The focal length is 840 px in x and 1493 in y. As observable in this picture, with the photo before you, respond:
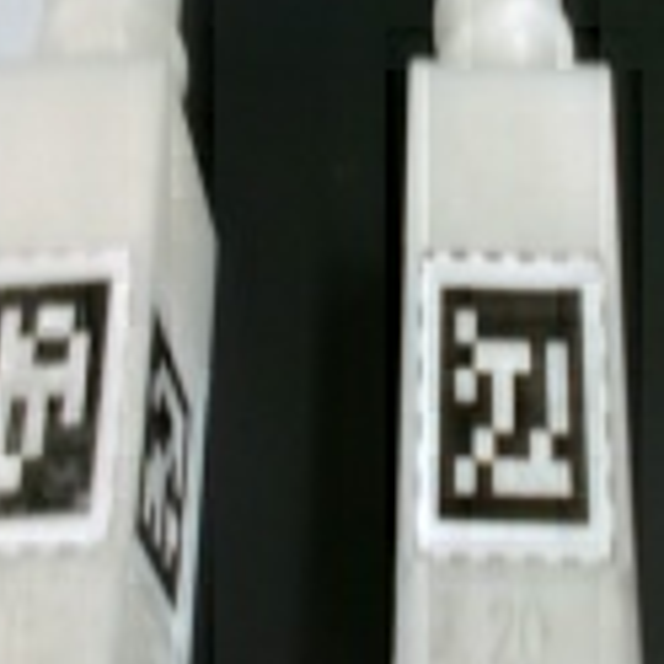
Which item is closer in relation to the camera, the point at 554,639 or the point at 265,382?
the point at 554,639

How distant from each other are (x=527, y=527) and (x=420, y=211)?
0.101ft

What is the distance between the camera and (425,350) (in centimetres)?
11.4

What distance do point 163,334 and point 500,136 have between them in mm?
52

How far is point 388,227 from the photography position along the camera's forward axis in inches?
6.12

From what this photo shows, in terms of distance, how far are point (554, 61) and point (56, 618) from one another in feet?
0.281

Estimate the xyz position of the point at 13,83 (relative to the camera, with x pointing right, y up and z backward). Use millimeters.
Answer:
(-47, 21, -134)

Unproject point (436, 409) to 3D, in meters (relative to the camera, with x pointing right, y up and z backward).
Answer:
(0.014, -0.006, -0.111)

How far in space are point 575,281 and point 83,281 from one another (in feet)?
0.224

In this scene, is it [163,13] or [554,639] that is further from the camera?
[163,13]

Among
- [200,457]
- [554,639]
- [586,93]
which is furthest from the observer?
[200,457]

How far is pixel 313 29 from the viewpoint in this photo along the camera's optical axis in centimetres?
17.0

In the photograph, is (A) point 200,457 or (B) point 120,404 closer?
(B) point 120,404

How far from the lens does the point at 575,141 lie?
0.121 metres

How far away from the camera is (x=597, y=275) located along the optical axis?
114 mm

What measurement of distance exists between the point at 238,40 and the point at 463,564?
0.295 ft

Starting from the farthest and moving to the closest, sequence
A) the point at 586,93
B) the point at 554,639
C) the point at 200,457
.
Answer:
the point at 200,457 > the point at 586,93 > the point at 554,639

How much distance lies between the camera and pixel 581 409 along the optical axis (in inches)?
4.27

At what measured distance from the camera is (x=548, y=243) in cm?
11.7

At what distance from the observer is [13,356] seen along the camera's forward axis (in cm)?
12.1

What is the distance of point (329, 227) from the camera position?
157 mm

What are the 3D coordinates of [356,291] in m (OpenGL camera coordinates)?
(0.004, 0.004, -0.152)
